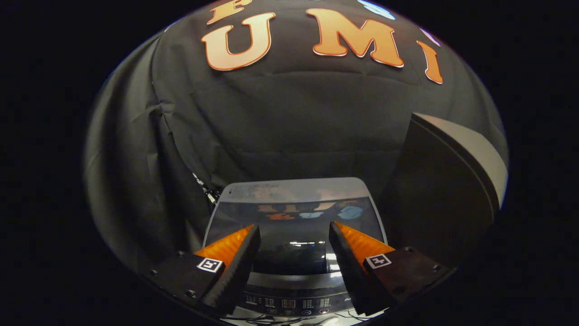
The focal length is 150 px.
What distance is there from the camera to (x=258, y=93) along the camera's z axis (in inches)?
18.97

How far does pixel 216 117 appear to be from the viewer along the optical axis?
561mm

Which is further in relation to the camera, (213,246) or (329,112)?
(329,112)

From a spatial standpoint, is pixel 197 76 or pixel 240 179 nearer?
pixel 197 76

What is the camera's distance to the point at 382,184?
731 millimetres

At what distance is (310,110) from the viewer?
20.16 inches

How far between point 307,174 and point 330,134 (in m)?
0.271

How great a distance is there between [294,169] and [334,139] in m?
0.258

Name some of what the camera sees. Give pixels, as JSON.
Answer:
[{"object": "washing machine", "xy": [294, 271]}, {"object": "control panel", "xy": [289, 304]}]

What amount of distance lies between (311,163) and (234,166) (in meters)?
0.413

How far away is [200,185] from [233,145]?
357 mm

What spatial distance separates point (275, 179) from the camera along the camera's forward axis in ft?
2.545

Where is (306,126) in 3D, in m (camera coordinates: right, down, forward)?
(0.049, -0.178, 0.560)

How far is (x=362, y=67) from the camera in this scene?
362 mm

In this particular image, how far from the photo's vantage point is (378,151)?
0.595m

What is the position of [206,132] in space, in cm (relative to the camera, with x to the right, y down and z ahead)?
(-42.5, -18.5, 60.6)

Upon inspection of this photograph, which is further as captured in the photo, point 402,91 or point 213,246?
point 402,91
